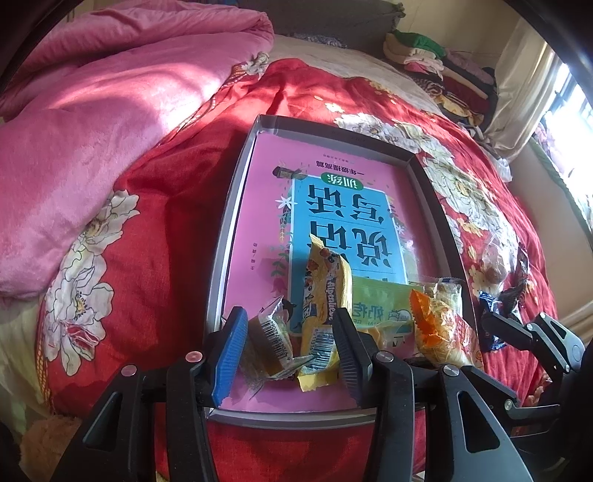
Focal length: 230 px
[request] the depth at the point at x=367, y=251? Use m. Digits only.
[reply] 0.206
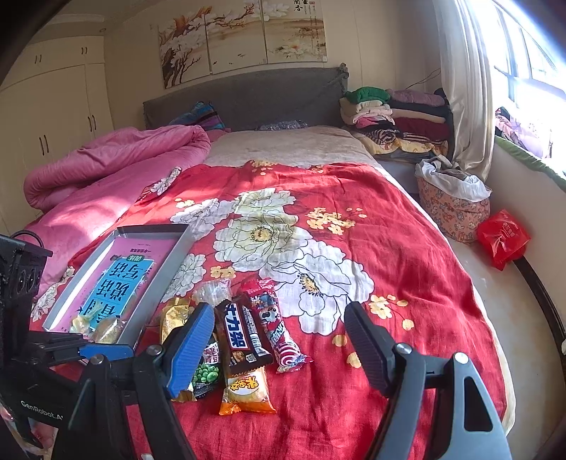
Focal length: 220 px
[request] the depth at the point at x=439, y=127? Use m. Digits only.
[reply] 1.113
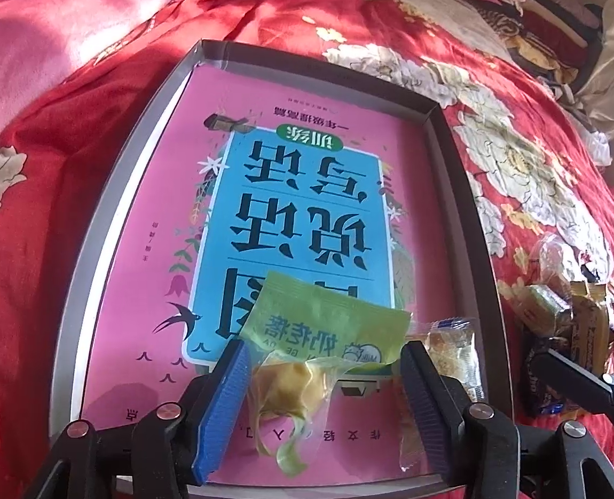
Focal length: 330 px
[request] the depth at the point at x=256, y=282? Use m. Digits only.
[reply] 0.174
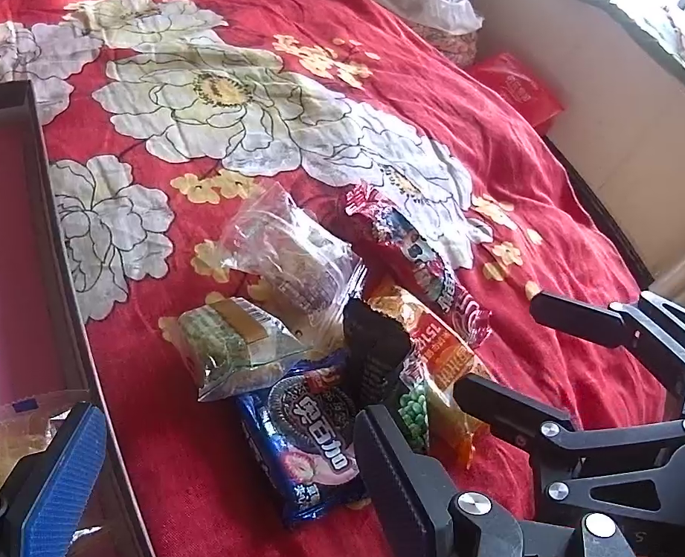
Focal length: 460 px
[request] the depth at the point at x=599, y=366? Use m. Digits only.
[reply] 0.303
